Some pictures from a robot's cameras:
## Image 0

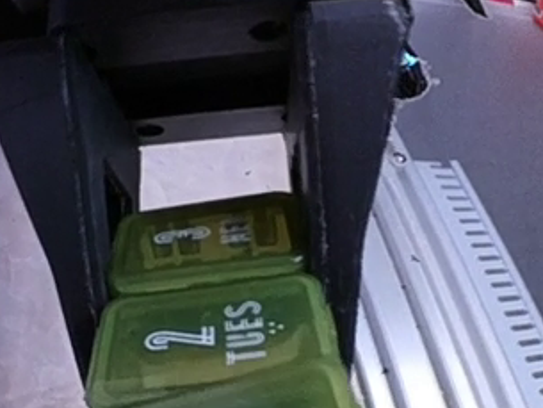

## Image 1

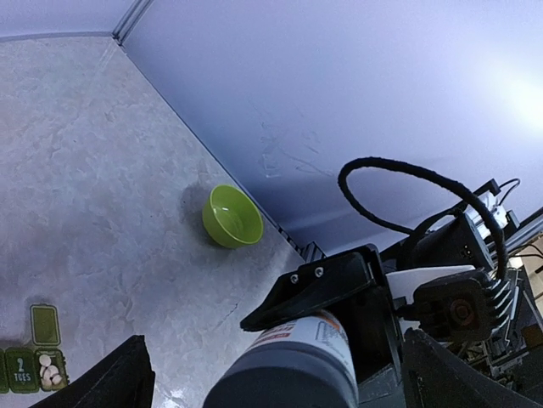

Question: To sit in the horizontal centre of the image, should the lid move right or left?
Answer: Right

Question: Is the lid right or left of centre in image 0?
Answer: Left

